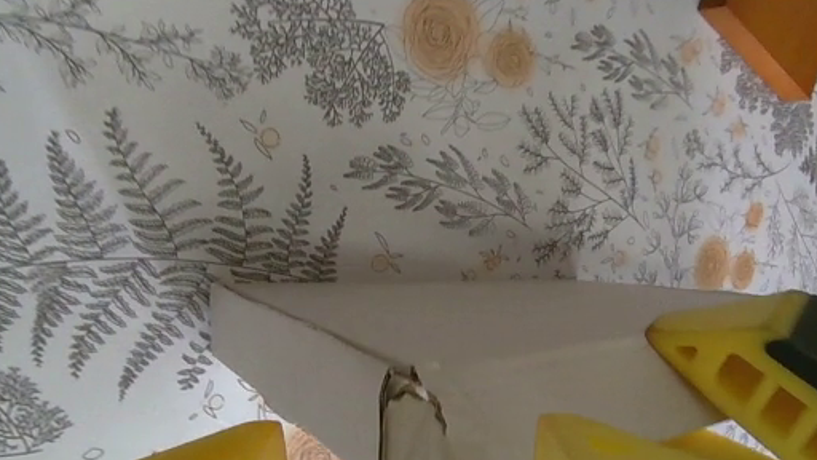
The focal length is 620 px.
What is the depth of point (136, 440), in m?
0.228
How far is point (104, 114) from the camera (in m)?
0.207
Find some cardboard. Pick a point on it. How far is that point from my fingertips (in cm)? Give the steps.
Where the fingertips would meet: at (411, 447), depth: about 9.4 cm
Cardboard: at (423, 382), depth: about 11.8 cm
Forward = object depth - fingertip depth = 11.8 - 9.4 = 2.4 cm
Right of the fingertips: about 0.3 cm
Down from the fingertips: about -0.4 cm
Distance = sqrt(forward^2 + right^2 + down^2) = sqrt(2.4^2 + 0.3^2 + (-0.4)^2) = 2.5 cm
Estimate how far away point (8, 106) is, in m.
0.193
